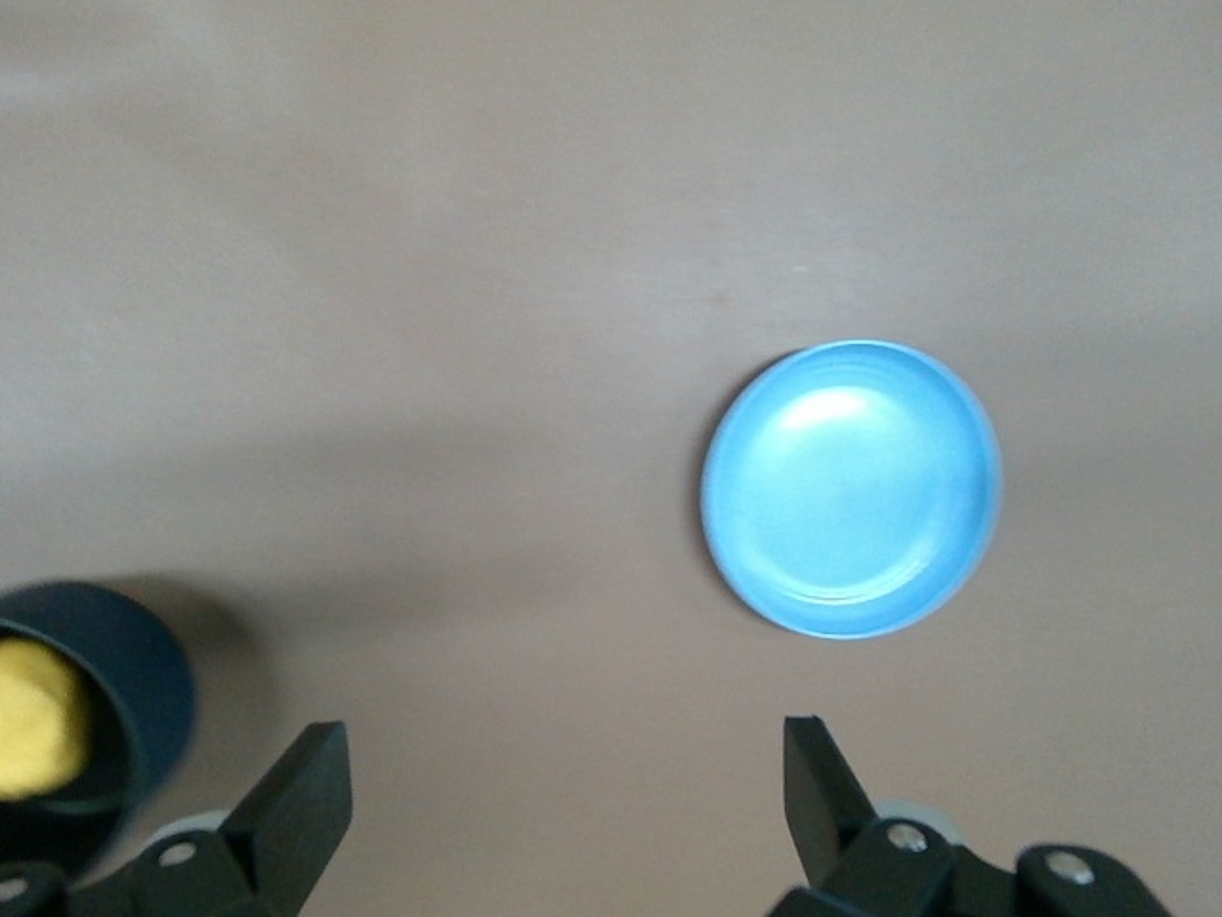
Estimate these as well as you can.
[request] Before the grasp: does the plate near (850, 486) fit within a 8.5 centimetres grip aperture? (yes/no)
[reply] no
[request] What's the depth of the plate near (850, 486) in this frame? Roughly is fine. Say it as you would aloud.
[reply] forty-nine centimetres
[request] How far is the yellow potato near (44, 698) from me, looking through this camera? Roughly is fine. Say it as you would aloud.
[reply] forty-two centimetres
